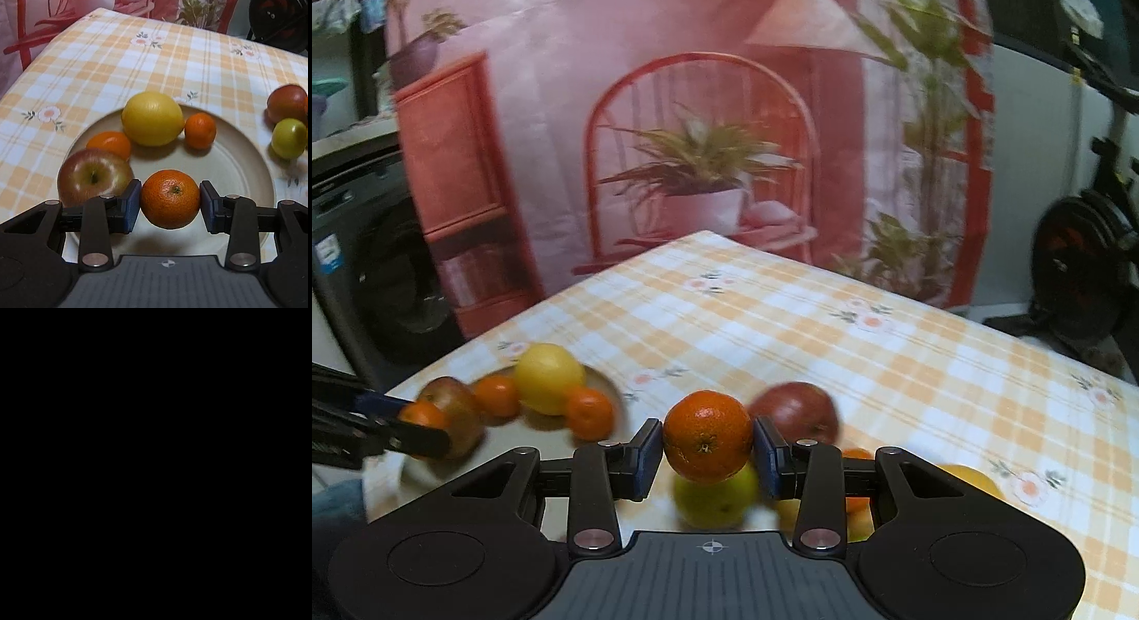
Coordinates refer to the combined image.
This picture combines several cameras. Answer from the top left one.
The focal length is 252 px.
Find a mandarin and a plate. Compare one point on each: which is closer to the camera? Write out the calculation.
Mandarin: pixel (170, 198), depth ≈ 13.2 cm
Plate: pixel (244, 164), depth ≈ 25.3 cm
Depths: 13.2 < 25.3
Closer: mandarin
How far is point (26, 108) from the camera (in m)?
0.286
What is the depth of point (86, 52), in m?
0.392
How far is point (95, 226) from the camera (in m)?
0.079
